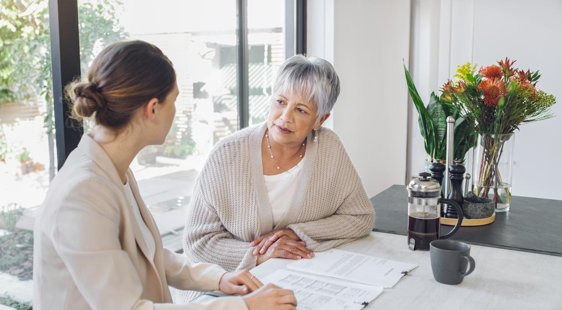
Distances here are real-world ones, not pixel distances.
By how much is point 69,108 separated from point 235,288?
0.91 m

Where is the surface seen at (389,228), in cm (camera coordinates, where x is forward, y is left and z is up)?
(180, -40, -27)

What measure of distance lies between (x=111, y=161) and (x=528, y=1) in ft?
11.0

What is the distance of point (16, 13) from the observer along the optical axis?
1753 mm

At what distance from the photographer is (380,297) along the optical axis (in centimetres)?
121

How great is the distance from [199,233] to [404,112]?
9.60 feet

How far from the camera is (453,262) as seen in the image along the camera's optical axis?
4.16 ft

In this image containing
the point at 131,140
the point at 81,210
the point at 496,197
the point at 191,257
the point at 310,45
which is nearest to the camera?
the point at 81,210

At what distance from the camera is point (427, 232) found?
156 cm

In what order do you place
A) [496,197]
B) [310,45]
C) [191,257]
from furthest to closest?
[310,45] → [496,197] → [191,257]

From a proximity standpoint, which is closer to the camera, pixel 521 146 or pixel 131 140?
pixel 131 140

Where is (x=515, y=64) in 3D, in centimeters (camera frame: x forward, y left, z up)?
(358, -170, 66)

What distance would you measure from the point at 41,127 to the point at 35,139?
50mm

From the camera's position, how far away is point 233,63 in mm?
2936

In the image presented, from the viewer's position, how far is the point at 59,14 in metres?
1.60

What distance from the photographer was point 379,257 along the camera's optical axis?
1.52 metres

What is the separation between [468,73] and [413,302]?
99 centimetres

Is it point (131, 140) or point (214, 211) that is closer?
point (131, 140)

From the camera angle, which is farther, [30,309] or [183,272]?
[30,309]

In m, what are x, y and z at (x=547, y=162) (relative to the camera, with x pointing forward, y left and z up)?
(3.54, -1.91, -0.06)

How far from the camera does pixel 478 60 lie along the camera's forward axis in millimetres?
3713

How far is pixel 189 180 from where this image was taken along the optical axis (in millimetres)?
2770

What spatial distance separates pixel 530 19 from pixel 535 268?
8.64 ft
